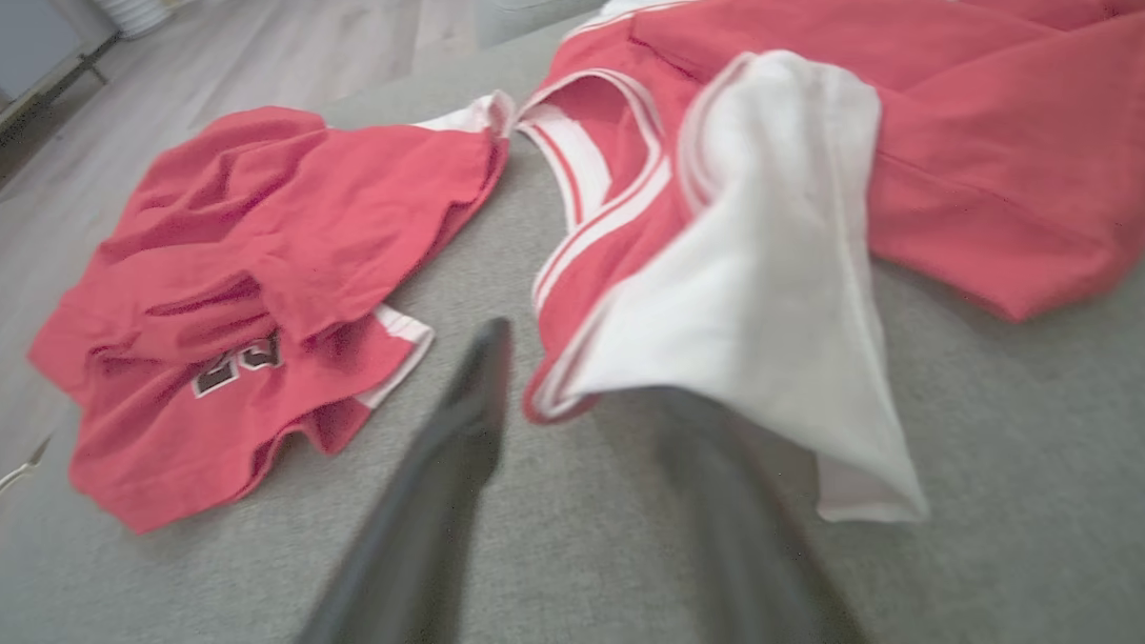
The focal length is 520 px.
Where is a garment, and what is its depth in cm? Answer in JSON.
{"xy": [223, 340], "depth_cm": 19.0}
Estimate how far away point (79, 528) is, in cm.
19.4
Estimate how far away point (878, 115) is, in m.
0.158
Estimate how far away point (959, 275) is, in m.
0.142
